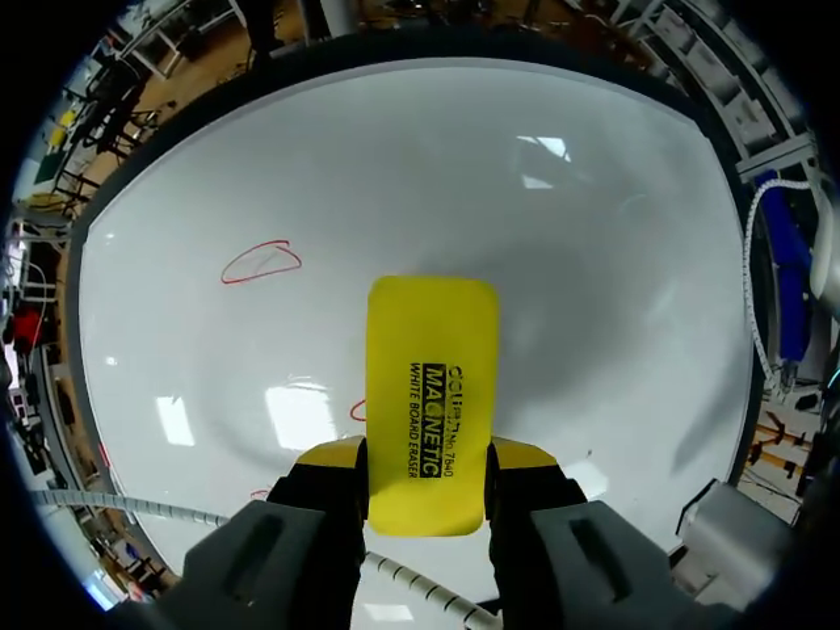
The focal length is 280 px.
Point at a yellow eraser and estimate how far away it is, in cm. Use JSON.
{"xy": [433, 327], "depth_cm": 9.3}
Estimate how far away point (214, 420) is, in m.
0.15
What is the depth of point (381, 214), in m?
0.15
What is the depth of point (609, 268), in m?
0.15
